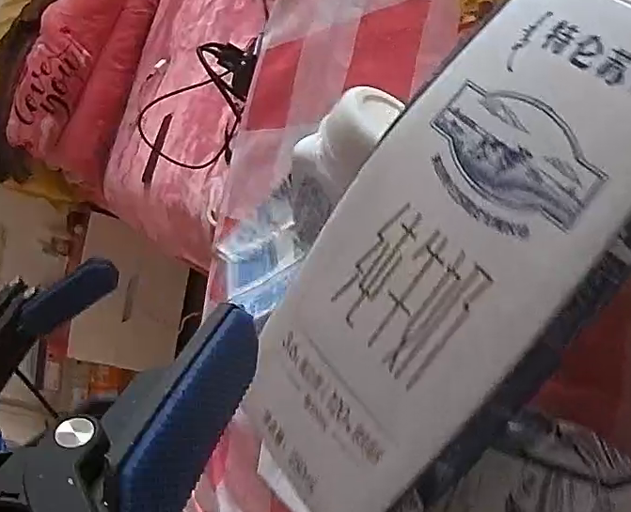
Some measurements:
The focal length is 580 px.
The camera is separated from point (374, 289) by 0.12 meters.
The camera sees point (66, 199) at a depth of 1.92 meters.
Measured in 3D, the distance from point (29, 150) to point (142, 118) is 0.54 meters.
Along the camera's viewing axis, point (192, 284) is 2.02 meters out.
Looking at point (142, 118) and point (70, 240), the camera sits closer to point (142, 118).
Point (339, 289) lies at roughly 0.12 meters from the camera.
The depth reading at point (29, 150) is 1.60 meters.
